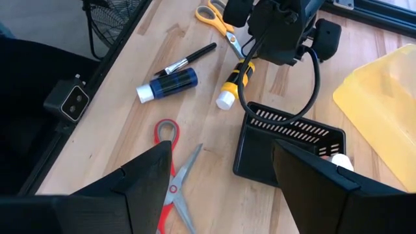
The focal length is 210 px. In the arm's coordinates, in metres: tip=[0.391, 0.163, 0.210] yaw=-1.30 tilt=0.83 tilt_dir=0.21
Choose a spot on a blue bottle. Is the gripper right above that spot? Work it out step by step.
Blue bottle: pixel (166, 84)
Spot straight below the gripper: (203, 198)
Offset right in the image ≈ -0.064 m
Offset up in the image ≈ 0.164 m
Image right, in the arm's axes = (cos(yaw), sin(yaw)) = (cos(-1.30), sin(-1.30)) = (0.267, -0.964)
Image up, in the arm's axes = (-sin(yaw), cos(yaw)) = (0.964, 0.267)
Move = offset right × image right + offset up × image up = -0.064 × (0.267, -0.964) + 0.164 × (0.964, 0.267) = (0.141, 0.105) m
Goal = tip + move = (0.391, 0.163) + (0.141, 0.105) = (0.532, 0.268) m
Length of the move = √(0.141² + 0.105²) = 0.176 m
Lined up (within 0.02 m)? 0.176 ≥ 0.02, so no
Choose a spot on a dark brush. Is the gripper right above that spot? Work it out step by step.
Dark brush: pixel (192, 56)
Spot straight below the gripper: (203, 198)
Offset right in the image ≈ -0.025 m
Offset up in the image ≈ 0.243 m
Image right, in the arm's axes = (cos(yaw), sin(yaw)) = (cos(-1.30), sin(-1.30)) = (0.267, -0.964)
Image up, in the arm's axes = (-sin(yaw), cos(yaw)) = (0.964, 0.267)
Move = offset right × image right + offset up × image up = -0.025 × (0.267, -0.964) + 0.243 × (0.964, 0.267) = (0.228, 0.089) m
Goal = tip + move = (0.391, 0.163) + (0.228, 0.089) = (0.619, 0.252) m
Length of the move = √(0.228² + 0.089²) = 0.245 m
Lined up (within 0.02 m)? 0.245 ≥ 0.02, so no
